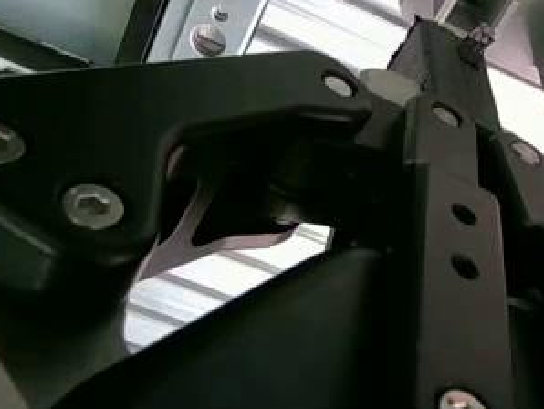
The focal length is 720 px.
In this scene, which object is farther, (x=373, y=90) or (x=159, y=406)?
(x=373, y=90)

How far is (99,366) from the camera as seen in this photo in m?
0.076

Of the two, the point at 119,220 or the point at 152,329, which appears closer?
the point at 119,220

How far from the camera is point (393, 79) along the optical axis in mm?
133

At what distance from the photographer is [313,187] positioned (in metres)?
0.112

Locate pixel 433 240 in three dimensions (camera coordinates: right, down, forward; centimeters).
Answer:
(1.9, 0.4, 8.5)

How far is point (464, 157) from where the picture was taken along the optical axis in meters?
0.108

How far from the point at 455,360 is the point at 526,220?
41 mm

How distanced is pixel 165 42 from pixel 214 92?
10.7cm

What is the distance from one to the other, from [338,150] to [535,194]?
0.106 ft

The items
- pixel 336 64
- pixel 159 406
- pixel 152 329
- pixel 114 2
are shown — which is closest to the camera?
pixel 159 406

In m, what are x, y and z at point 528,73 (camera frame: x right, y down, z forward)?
(0.137, -0.069, 0.369)

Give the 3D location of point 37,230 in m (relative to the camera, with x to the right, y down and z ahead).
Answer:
(-0.022, 0.002, 0.072)

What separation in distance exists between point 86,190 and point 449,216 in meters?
0.043

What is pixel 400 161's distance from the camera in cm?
10.9

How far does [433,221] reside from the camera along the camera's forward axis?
0.289 ft

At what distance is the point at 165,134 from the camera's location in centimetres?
8.9

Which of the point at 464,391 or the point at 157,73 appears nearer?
the point at 464,391

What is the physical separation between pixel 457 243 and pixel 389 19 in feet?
0.979

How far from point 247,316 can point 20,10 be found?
0.170 metres

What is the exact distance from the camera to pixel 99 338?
0.258 feet

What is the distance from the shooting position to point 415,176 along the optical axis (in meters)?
0.096

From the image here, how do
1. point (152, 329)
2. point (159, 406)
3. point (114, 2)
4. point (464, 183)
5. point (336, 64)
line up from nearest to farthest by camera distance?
1. point (159, 406)
2. point (464, 183)
3. point (336, 64)
4. point (114, 2)
5. point (152, 329)
